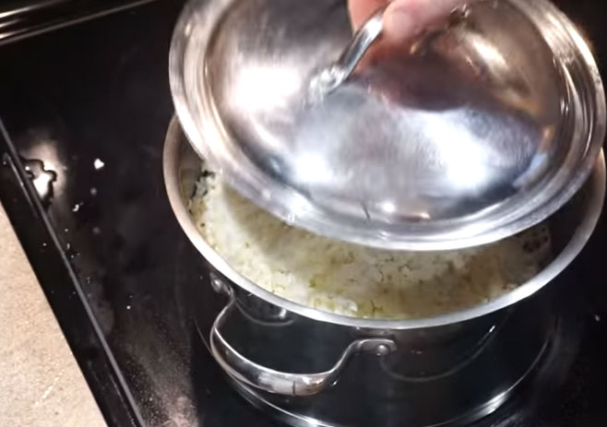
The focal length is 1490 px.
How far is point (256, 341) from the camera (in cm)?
87.4
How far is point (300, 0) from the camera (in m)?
0.860
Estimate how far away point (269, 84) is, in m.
0.819
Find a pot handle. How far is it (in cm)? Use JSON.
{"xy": [278, 376], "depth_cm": 81.1}
